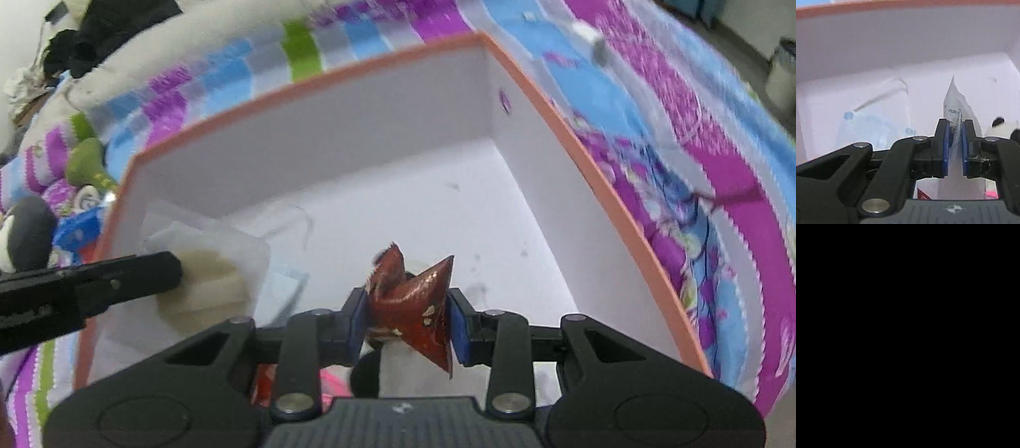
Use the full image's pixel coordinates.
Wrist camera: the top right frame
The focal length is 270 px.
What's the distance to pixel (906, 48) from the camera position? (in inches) Maybe 13.1 inches.
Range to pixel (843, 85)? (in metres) Pixel (843, 85) sits about 0.333 metres away.
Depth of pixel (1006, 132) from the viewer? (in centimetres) I'd say 27.6 centimetres.
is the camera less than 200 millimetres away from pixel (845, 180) Yes.
